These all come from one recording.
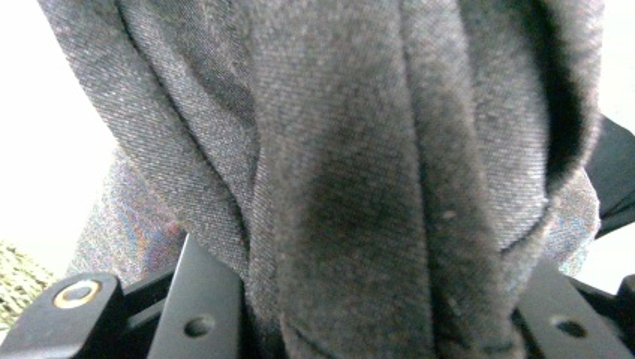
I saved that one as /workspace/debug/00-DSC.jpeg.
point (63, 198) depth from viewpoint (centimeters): 18.0
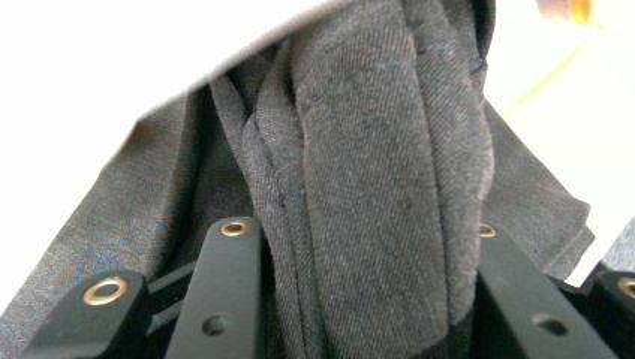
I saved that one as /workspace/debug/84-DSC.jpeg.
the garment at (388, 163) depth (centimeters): 5.4
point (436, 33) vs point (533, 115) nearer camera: point (436, 33)
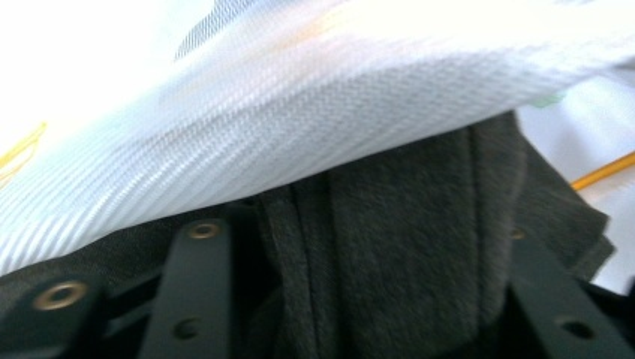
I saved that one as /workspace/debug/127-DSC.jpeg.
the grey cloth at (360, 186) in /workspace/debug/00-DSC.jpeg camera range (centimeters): 5.6
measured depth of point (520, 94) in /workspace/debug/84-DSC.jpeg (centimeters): 22.4
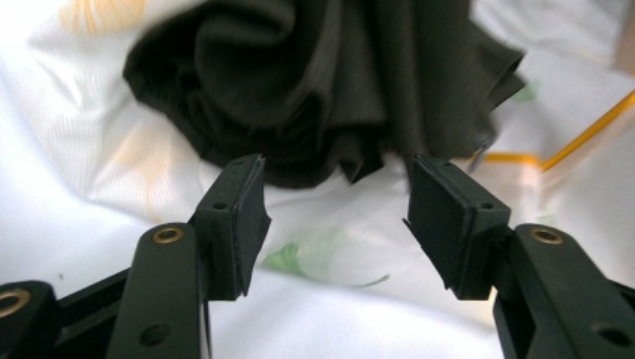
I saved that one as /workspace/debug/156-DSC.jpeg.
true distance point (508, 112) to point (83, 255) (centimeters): 28.2
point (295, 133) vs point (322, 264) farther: point (322, 264)
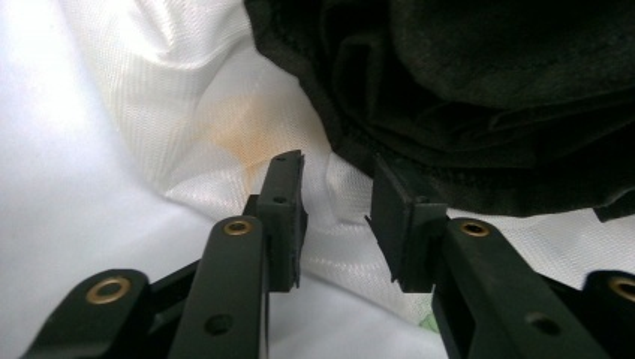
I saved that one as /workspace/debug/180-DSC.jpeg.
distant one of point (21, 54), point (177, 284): point (21, 54)
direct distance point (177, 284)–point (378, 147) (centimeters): 6.5
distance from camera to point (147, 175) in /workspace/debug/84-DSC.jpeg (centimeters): 11.9
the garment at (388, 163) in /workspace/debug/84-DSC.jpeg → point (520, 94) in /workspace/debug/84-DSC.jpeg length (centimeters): 22.0
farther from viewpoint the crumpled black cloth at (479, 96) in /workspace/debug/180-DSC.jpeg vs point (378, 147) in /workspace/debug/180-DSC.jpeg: point (378, 147) in /workspace/debug/180-DSC.jpeg
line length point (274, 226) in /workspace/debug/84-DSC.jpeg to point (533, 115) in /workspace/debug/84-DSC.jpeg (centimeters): 22.5
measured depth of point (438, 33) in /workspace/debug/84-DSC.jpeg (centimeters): 5.6
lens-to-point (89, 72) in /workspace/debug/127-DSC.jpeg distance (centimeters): 17.6
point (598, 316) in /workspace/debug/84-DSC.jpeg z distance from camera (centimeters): 6.4
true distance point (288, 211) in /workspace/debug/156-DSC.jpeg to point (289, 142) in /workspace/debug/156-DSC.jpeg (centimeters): 4.5
